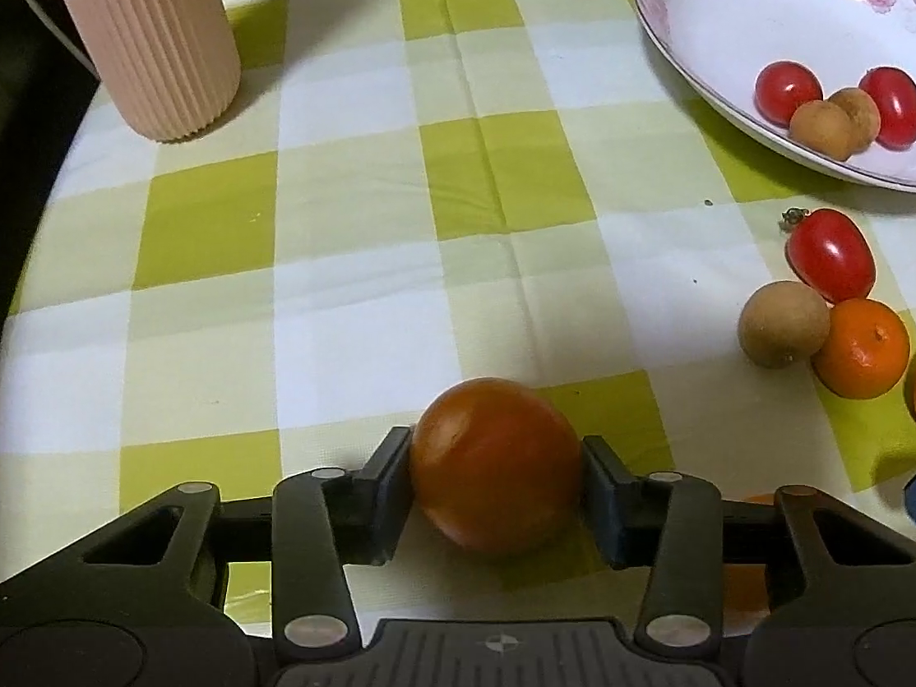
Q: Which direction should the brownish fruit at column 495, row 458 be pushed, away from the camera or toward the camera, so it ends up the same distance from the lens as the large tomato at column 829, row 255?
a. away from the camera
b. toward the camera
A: a.
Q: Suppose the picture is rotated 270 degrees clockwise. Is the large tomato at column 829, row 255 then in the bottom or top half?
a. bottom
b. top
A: b.
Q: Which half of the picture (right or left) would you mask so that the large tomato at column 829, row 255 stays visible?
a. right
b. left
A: b.
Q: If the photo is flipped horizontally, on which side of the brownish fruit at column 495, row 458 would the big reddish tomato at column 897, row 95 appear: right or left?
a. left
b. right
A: a.
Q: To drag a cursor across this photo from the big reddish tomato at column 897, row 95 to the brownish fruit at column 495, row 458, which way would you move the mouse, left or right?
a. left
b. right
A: a.
